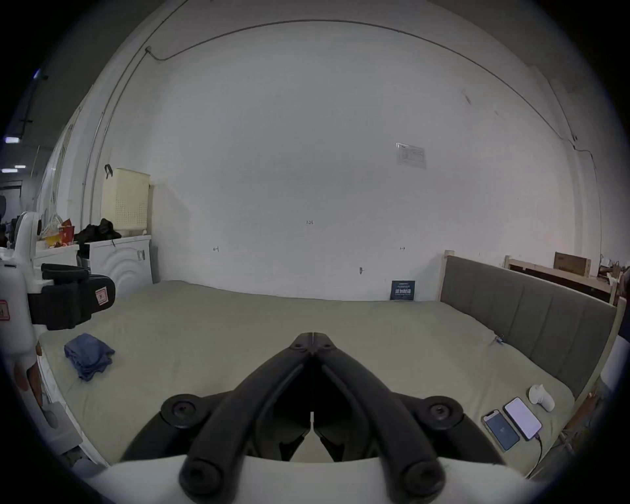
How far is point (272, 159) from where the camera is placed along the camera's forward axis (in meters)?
1.094

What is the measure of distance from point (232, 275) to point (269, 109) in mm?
1207

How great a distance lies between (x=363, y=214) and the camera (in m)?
1.116

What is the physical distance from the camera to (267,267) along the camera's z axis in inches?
45.98

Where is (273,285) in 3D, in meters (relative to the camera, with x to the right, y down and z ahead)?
(-0.273, 0.217, 1.179)

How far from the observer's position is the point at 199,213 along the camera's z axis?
45.23 inches

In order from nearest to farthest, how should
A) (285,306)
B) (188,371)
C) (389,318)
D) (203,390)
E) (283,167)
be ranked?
(203,390) < (188,371) < (389,318) < (285,306) < (283,167)

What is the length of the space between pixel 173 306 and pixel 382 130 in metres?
1.665

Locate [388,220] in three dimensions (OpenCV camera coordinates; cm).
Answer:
(46.1, -20.3, 111.4)

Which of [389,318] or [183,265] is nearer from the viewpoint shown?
[389,318]

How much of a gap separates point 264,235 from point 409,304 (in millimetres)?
1003

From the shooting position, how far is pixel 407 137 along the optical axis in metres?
1.040

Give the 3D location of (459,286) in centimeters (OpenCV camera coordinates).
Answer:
(84.7, 19.8, 86.9)

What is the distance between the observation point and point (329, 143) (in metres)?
1.071

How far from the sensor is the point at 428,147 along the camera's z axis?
104.1 cm

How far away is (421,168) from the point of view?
3.490 feet

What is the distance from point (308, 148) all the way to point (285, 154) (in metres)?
0.152

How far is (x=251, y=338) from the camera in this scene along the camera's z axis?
637 millimetres

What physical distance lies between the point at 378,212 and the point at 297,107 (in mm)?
922

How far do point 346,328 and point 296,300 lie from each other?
1.342 ft

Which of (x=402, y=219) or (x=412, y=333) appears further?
(x=402, y=219)

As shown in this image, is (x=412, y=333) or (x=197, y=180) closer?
(x=412, y=333)

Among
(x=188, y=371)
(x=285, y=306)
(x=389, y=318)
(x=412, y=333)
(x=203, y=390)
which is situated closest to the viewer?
(x=203, y=390)
